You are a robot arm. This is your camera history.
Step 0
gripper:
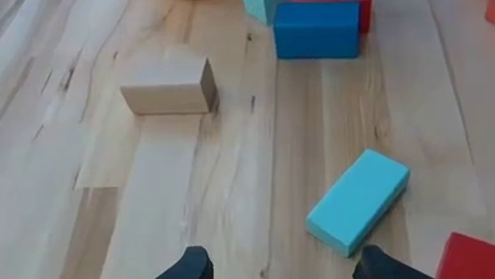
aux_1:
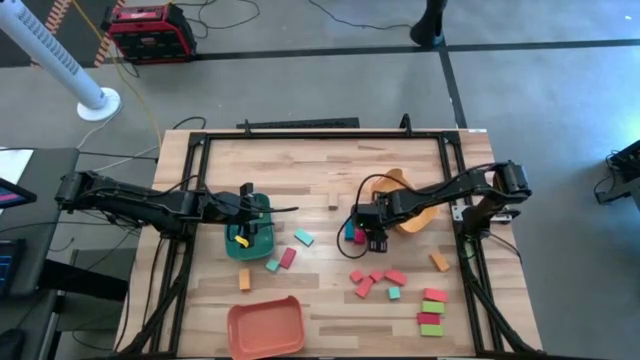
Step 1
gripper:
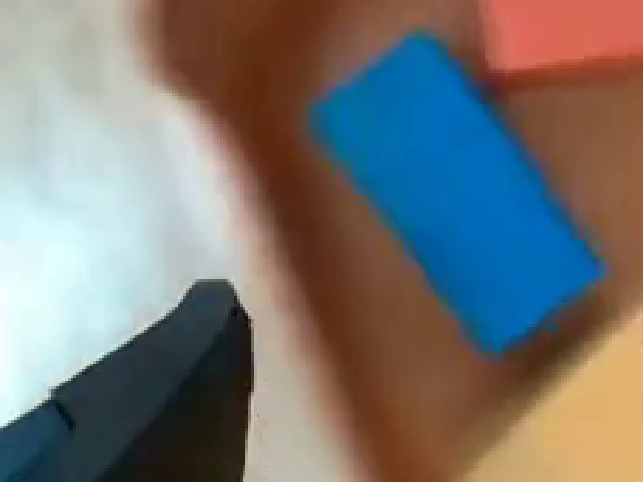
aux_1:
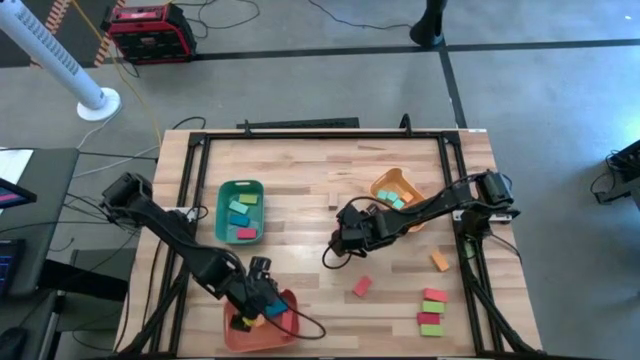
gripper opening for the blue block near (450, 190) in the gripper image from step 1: 0.03 m.
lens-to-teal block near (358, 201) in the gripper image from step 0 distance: 0.23 m.
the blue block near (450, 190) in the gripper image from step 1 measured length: 0.06 m.
